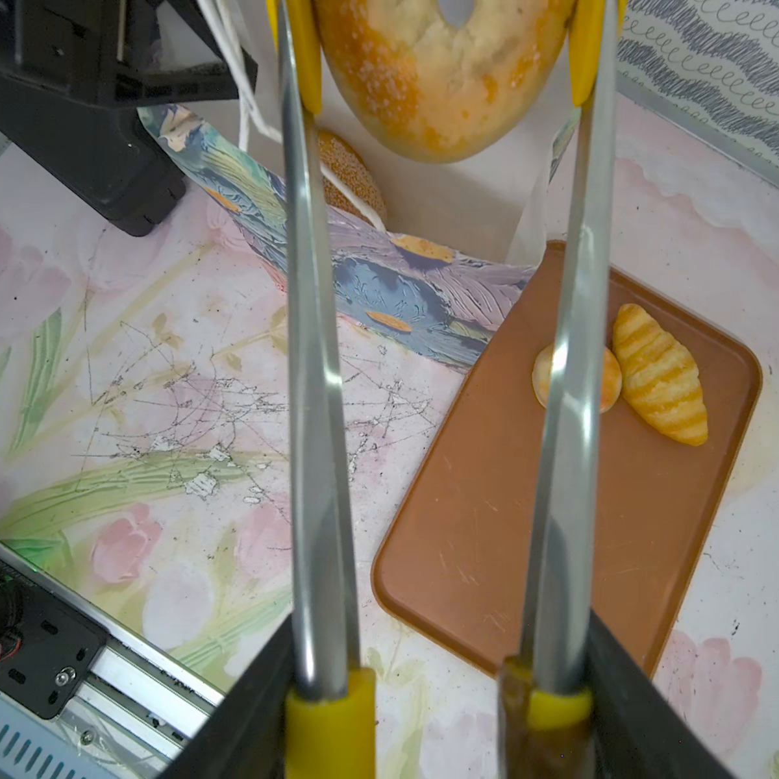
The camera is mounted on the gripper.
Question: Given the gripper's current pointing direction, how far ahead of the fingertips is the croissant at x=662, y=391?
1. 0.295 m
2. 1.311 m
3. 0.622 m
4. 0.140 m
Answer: 1.

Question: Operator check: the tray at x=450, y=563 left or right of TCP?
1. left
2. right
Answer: 2.

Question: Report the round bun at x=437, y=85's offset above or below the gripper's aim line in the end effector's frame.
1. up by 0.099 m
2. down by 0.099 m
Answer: 1.

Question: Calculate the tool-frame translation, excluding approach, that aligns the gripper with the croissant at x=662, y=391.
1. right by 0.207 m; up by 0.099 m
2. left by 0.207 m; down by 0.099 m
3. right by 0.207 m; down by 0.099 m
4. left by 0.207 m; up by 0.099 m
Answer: 3.

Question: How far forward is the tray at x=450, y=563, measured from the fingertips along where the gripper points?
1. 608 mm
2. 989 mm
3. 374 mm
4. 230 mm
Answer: 4.

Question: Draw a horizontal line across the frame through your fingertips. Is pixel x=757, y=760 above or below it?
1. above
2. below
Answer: 2.

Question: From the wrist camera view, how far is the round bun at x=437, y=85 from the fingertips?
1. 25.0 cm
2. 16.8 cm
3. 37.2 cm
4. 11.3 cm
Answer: 4.

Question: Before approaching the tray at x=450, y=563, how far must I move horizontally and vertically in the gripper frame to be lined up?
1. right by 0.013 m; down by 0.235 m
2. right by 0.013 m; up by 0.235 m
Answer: 1.

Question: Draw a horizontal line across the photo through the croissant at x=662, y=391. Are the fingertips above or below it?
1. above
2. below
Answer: 2.

